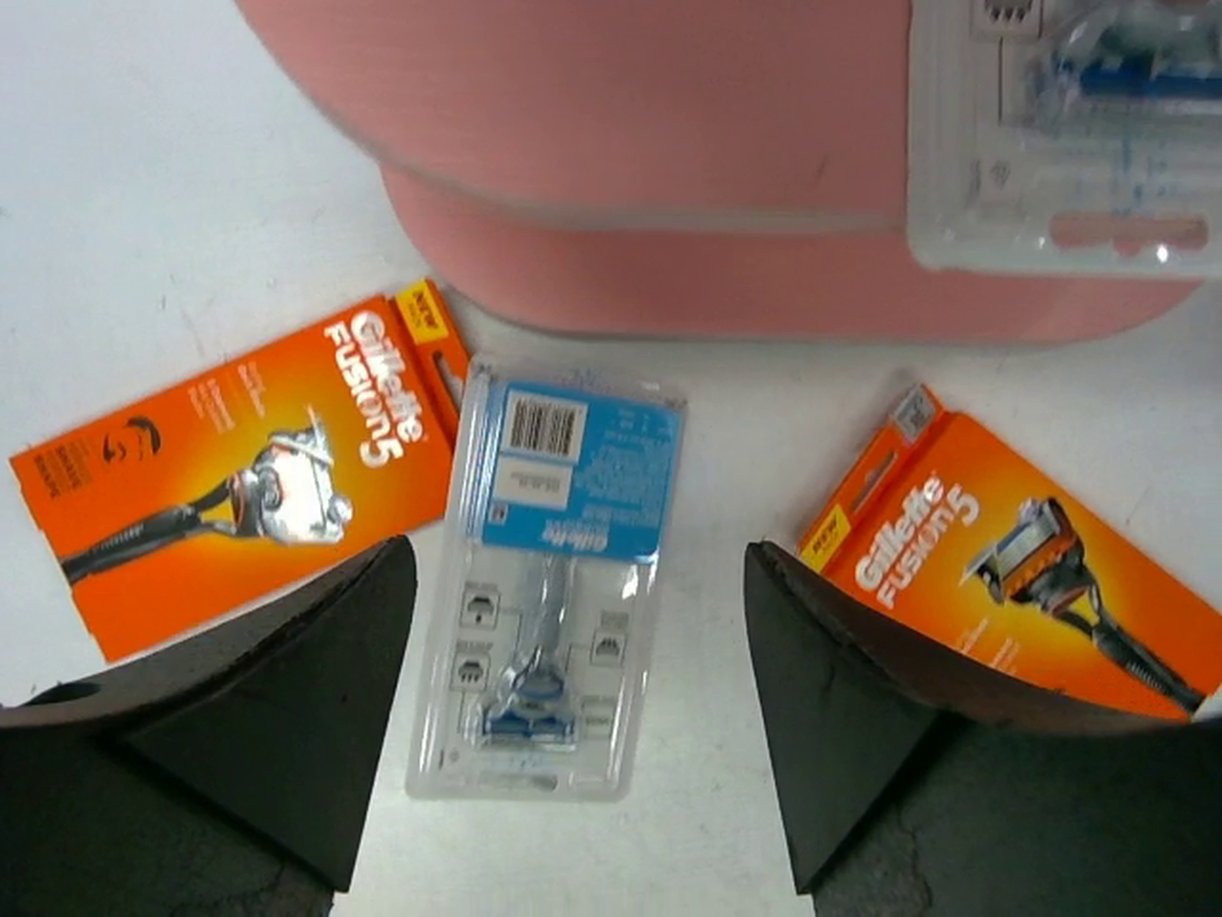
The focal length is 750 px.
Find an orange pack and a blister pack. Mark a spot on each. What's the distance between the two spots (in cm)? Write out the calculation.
Orange pack: pixel (277, 463), depth ≈ 32.3 cm
Blister pack: pixel (541, 631), depth ≈ 34.3 cm
Offset in the image plane ≈ 13.6 cm
Depth offset = 34.3 − 32.3 = 2.0 cm
Total distance = √(offset in the image plane² + depth offset²) = √(13.6² + 2.0²) = 13.7 cm
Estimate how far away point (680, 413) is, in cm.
35.5
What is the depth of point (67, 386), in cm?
34.2
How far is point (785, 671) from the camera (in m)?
0.118
